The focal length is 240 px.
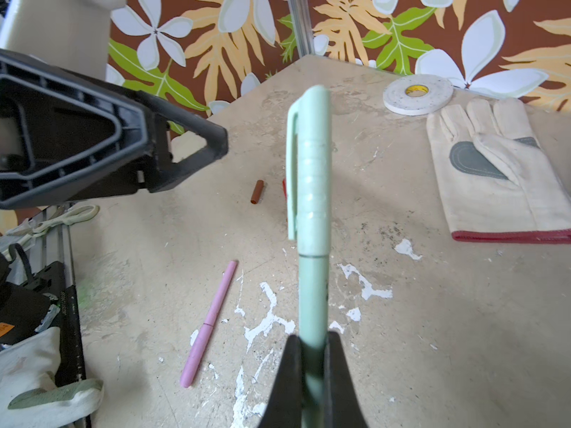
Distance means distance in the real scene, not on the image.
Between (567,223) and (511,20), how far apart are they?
0.32 m

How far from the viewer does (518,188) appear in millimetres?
265

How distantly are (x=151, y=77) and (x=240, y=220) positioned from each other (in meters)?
0.41

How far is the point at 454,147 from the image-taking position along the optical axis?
0.33 metres

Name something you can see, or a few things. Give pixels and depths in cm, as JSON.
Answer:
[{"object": "capped pink pen", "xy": [210, 321], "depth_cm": 29.4}, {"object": "pale green pen", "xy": [311, 282], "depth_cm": 8.7}, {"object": "loose brown cap", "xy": [258, 191], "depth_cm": 40.4}]

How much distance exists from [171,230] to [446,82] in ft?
1.83

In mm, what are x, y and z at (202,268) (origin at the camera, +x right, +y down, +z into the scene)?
(-116, 73, 355)

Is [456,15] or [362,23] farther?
[362,23]

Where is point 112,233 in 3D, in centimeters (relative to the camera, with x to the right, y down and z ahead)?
(-30.7, 3.3, 46.1)

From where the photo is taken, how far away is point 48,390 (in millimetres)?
265

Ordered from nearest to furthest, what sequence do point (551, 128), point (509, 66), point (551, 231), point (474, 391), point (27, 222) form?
point (474, 391) < point (551, 231) < point (551, 128) < point (509, 66) < point (27, 222)

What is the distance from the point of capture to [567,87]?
0.33 metres

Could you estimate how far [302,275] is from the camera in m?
0.09

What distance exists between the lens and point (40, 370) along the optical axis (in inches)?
11.19

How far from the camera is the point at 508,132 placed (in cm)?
31.5

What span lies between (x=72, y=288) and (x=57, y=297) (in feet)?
0.07

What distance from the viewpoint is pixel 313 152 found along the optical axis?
85 mm

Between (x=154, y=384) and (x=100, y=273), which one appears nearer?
(x=154, y=384)
